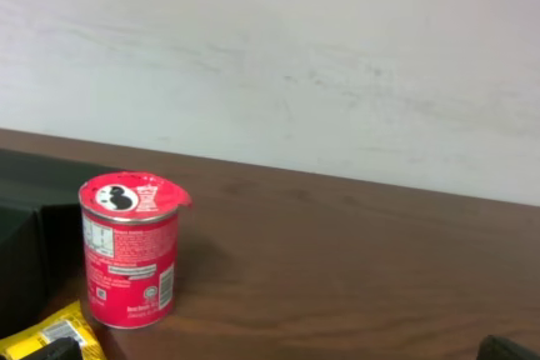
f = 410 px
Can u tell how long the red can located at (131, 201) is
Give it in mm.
About 117 mm.
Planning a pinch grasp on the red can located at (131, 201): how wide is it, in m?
Approximately 0.062 m.
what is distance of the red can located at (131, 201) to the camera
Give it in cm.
Its depth is about 28.5 cm.
